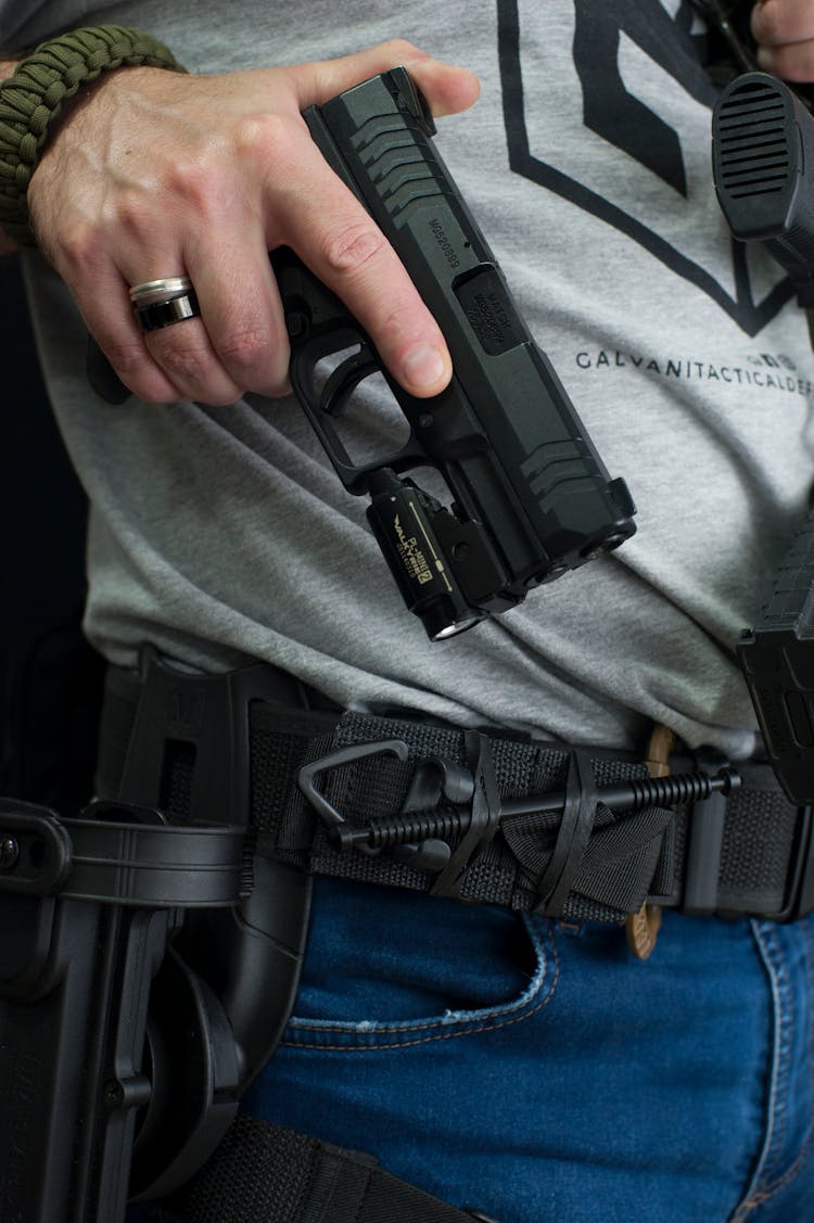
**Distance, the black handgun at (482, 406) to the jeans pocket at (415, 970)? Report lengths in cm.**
20.5 cm

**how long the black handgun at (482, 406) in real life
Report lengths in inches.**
7.0 in

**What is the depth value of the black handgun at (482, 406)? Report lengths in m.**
0.579 m

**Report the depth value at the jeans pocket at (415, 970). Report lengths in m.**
0.630 m

